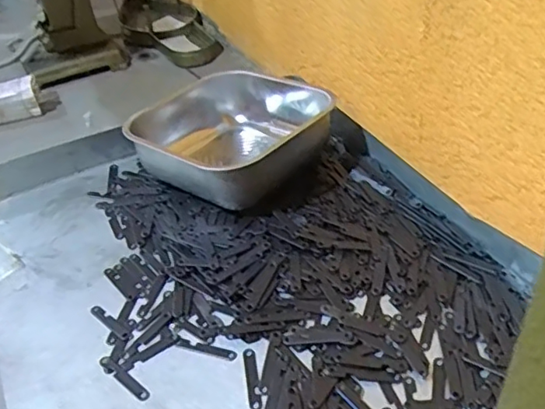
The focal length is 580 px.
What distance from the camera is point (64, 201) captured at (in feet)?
1.98

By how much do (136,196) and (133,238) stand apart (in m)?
0.06

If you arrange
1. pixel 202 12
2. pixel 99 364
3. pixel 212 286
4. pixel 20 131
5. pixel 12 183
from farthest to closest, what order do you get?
pixel 202 12, pixel 20 131, pixel 12 183, pixel 212 286, pixel 99 364

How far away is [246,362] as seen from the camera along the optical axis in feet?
1.42

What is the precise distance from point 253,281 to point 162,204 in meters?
0.15

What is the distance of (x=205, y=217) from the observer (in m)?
0.56

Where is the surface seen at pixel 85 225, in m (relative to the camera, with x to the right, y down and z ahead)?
(-0.185, 0.020, 0.576)

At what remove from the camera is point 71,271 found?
1.717 ft

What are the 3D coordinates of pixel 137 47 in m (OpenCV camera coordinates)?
(-0.616, -0.712, 2.631)

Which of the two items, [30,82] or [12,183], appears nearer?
[12,183]

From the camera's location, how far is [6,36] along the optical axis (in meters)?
2.63

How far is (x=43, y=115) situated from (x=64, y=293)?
1.99 meters

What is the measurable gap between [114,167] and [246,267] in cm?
22.8

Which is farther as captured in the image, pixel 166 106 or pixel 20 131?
pixel 20 131

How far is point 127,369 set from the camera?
1.438ft

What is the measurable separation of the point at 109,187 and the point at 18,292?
155mm

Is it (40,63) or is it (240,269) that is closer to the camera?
(240,269)

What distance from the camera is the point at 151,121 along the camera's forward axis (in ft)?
2.10

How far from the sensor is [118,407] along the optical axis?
41.4 centimetres

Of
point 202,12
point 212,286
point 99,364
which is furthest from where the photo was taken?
point 202,12

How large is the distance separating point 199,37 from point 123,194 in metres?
2.36

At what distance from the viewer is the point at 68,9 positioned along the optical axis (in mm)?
2470

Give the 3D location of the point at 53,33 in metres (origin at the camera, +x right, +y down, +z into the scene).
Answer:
(-0.926, -0.720, 2.440)
